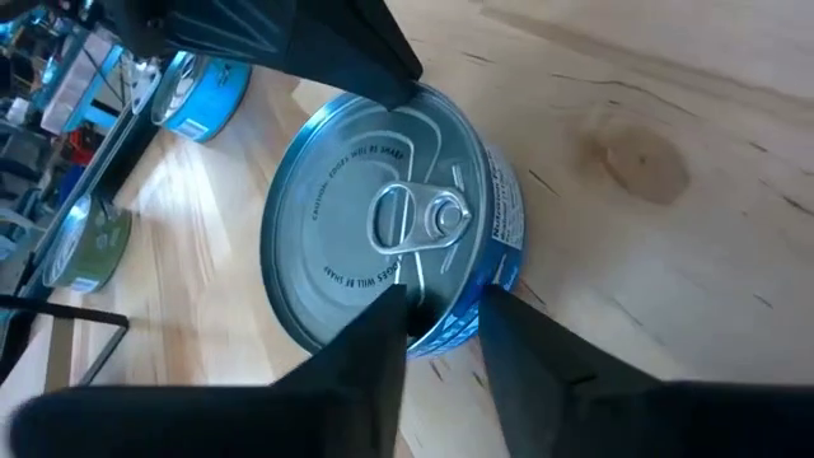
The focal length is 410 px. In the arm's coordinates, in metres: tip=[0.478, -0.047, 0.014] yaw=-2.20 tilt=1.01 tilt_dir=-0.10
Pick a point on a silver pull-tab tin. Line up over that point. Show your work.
Silver pull-tab tin: at (441, 215)
Where the gripper would land: (447, 304)
Error right in the image ≈ 0.006 m
Error up in the image ≈ 0.021 m
Image right, in the arm's axes = (cos(yaw), sin(yaw)) = (cos(-2.20), sin(-2.20)) = (-0.589, -0.808)
Image up, in the arm's axes = (-sin(yaw), cos(yaw)) = (0.808, -0.589)
Move = error right × image right + error up × image up = 0.006 × (-0.589, -0.808) + 0.021 × (0.808, -0.589) = (0.013, -0.017) m
Target = tip + move = (0.478, -0.047) + (0.013, -0.017) = (0.491, -0.064) m
Distance to move = √(0.013² + (-0.017)²) = 0.021 m
Lined up to begin with (within 0.02 m)? 0.021 ≥ 0.02, so no
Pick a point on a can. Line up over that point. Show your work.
Can: at (394, 202)
Where the gripper would land: (447, 304)
Error right in the image ≈ -0.009 m
Error up in the image ≈ 0.029 m
Image right, in the arm's axes = (cos(yaw), sin(yaw)) = (cos(-2.20), sin(-2.20)) = (-0.589, -0.808)
Image up, in the arm's axes = (-sin(yaw), cos(yaw)) = (0.808, -0.589)
Move = error right × image right + error up × image up = -0.009 × (-0.589, -0.808) + 0.029 × (0.808, -0.589) = (0.029, -0.010) m
Target = tip + move = (0.478, -0.047) + (0.029, -0.010) = (0.507, -0.057) m
Distance to move = √(0.029² + (-0.010)²) = 0.031 m
Lined up to begin with (within 0.02 m)? 0.031 ≥ 0.02, so no
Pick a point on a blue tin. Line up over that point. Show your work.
Blue tin: at (205, 82)
Where the gripper would land: (447, 304)
Error right in the image ≈ -0.184 m
Error up in the image ≈ 0.194 m
Image right, in the arm's axes = (cos(yaw), sin(yaw)) = (cos(-2.20), sin(-2.20)) = (-0.589, -0.808)
Image up, in the arm's axes = (-sin(yaw), cos(yaw)) = (0.808, -0.589)
Move = error right × image right + error up × image up = -0.184 × (-0.589, -0.808) + 0.194 × (0.808, -0.589) = (0.265, 0.034) m
Target = tip + move = (0.478, -0.047) + (0.265, 0.034) = (0.743, -0.013) m
Distance to move = √(0.265² + 0.034²) = 0.267 m
Lined up to begin with (within 0.02 m)? 0.267 ≥ 0.02, so no
